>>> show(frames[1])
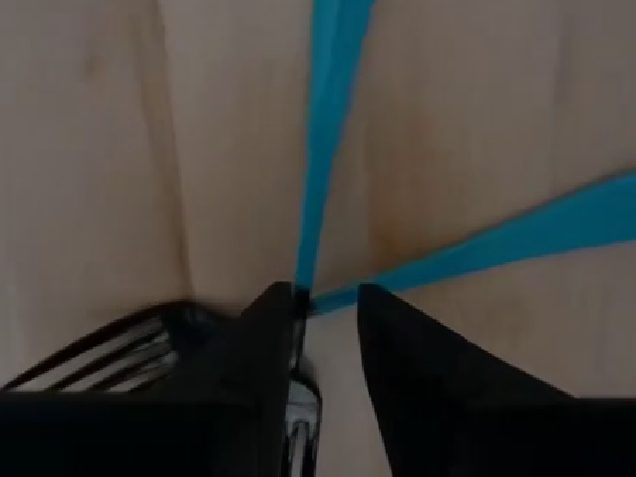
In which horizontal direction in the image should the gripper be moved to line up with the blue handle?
Right

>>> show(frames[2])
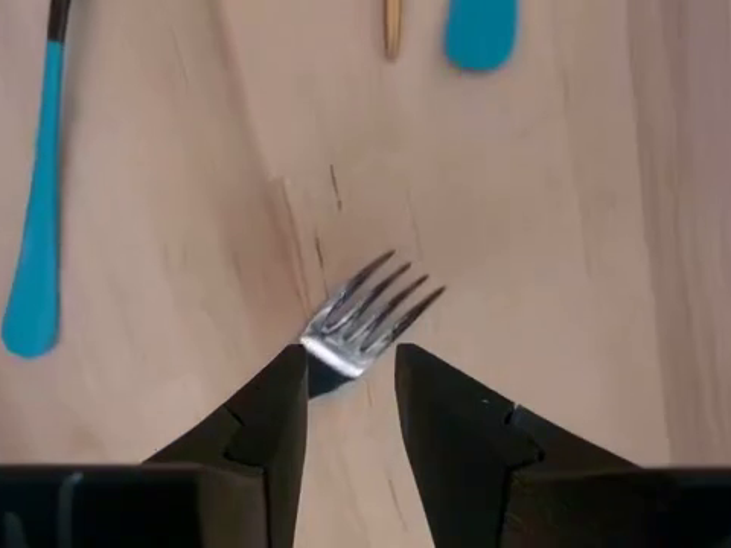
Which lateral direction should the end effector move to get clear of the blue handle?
Right

